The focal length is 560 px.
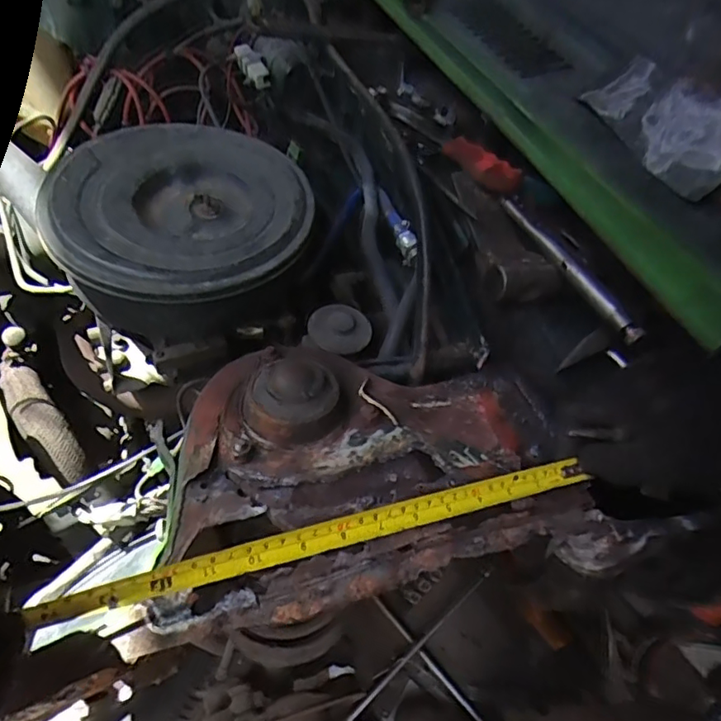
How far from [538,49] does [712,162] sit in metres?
0.23

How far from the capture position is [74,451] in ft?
2.12

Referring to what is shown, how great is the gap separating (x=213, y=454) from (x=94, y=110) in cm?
65.2

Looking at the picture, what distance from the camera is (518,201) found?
55.5 centimetres

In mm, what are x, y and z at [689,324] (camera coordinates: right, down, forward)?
(270, -30, 459)

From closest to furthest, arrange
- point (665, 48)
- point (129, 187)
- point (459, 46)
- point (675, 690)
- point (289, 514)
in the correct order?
point (289, 514)
point (129, 187)
point (459, 46)
point (665, 48)
point (675, 690)

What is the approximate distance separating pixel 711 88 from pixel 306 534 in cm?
55.0

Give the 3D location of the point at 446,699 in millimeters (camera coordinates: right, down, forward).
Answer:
(185, 729, 1205)

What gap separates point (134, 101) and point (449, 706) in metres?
1.26

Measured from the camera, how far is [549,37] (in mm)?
617

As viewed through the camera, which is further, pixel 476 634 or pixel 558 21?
pixel 476 634

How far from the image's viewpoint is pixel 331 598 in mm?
322

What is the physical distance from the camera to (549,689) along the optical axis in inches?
47.76

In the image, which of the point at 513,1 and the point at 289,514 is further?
the point at 513,1

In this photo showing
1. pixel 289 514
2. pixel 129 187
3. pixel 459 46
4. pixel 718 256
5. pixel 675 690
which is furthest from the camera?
pixel 675 690

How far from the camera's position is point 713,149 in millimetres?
502

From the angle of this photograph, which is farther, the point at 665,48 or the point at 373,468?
the point at 665,48

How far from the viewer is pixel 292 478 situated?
37.1 centimetres

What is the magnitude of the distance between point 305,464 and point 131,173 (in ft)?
1.10

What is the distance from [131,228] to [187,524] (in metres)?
0.27

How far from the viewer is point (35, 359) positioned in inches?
27.59

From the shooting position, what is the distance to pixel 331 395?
15.62 inches

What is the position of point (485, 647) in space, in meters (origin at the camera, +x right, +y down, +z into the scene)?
(0.280, 0.644, 1.254)
